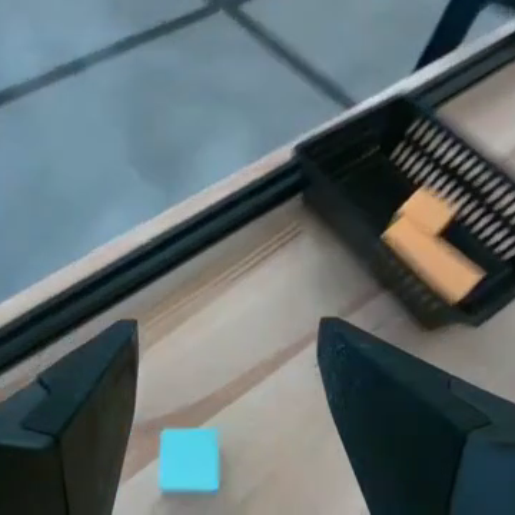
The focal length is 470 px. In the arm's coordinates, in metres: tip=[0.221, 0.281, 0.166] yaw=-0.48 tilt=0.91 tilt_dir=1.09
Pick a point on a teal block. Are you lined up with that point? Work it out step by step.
Teal block: at (189, 461)
Where the gripper would land if it went straight down: (212, 456)
Error right in the image ≈ -0.011 m
Error up in the image ≈ -0.002 m
Image right, in the arm's axes = (cos(yaw), sin(yaw)) = (cos(-0.48), sin(-0.48)) = (0.887, -0.462)
Image up, in the arm's axes = (-sin(yaw), cos(yaw)) = (0.462, 0.887)
Move = error right · image right + error up · image up = -0.011 · (0.887, -0.462) + (-0.002) · (0.462, 0.887) = (-0.011, 0.003) m
Target = tip + move = (0.221, 0.281) + (-0.011, 0.003) = (0.210, 0.284) m
Distance to move = √((-0.011)² + 0.003²) = 0.011 m
Lined up (within 0.02 m)? 0.011 < 0.02, so yes
